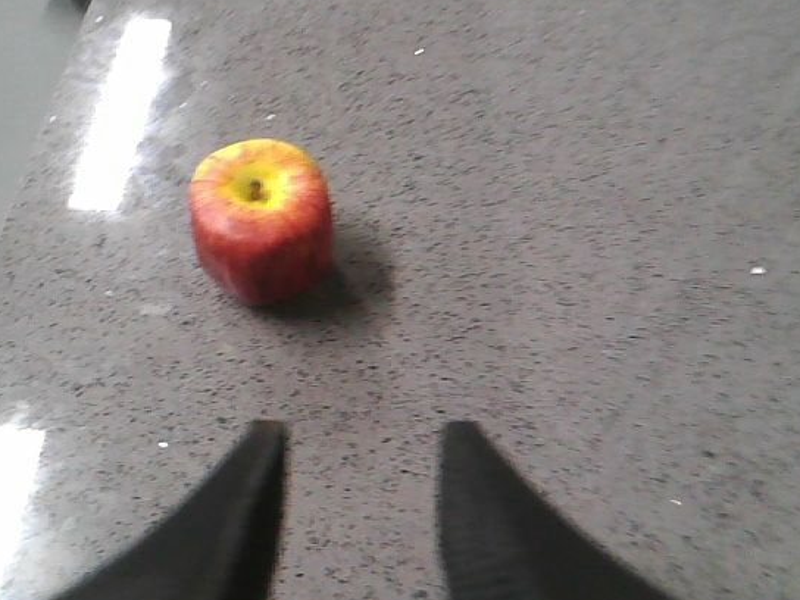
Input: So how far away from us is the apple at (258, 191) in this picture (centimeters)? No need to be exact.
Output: 32 centimeters
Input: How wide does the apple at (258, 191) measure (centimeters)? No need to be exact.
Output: 6 centimeters
